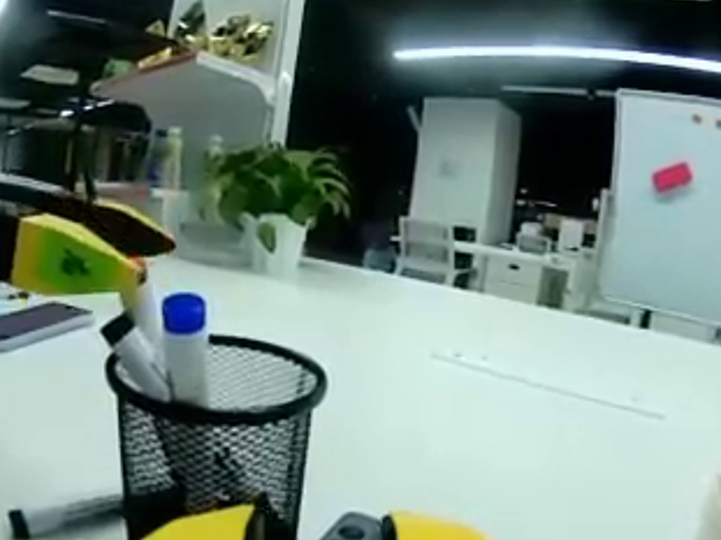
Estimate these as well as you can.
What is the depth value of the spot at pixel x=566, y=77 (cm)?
About 487.0 centimeters.
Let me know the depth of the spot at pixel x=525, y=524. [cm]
Depth: 25.2 centimeters.
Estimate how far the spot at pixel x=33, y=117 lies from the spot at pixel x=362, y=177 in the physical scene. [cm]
Roughly 462.0 centimeters in a straight line.
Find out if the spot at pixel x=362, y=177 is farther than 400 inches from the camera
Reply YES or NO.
NO.
